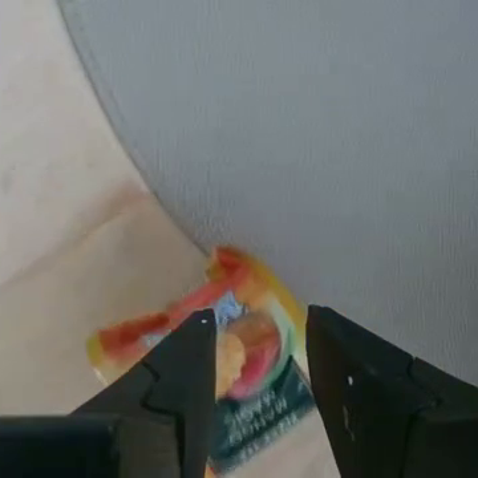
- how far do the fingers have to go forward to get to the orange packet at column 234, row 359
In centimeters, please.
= 1.9
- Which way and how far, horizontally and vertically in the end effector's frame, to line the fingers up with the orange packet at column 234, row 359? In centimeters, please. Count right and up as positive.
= -0.5, -2.6
